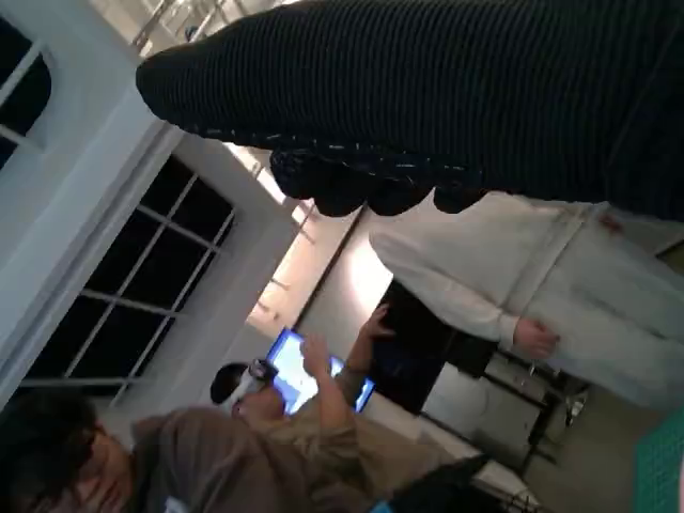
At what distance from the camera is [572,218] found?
90.1cm

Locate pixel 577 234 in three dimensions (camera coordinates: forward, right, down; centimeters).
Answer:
(89.1, 49.3, -4.3)

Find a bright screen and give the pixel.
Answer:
(292,364)

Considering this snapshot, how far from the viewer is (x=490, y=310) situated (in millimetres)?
901

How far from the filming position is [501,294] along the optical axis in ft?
3.023

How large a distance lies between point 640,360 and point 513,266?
29.1cm

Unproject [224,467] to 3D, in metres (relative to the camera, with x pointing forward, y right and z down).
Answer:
(0.612, -0.165, 0.304)

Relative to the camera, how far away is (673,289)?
32.64 inches

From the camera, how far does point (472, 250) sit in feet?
3.068

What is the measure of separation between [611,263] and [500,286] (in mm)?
219

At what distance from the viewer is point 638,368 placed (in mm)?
829

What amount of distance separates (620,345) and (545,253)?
22.5 cm

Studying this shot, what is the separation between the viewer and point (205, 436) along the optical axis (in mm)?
649

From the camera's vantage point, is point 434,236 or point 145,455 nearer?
point 145,455

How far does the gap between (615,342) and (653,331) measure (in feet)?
0.246

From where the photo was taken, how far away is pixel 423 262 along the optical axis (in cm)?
97.3
